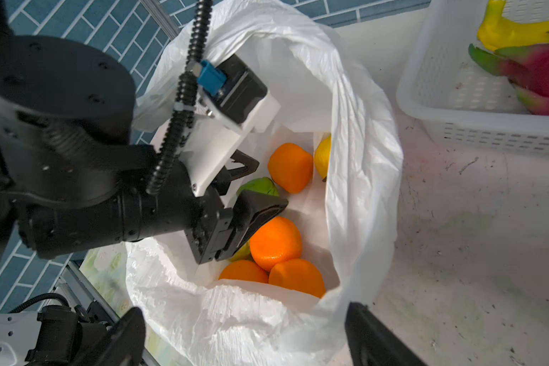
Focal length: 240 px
If someone looks at a mirrored copy of this photo, which side, left or right, should they search for the white perforated basket at <473, 96>? Format: JSON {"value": "left"}
If the camera pans left, does the white perforated basket at <473, 96> leave the frame later or earlier than whatever is at the centre right now? Format: JSON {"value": "earlier"}
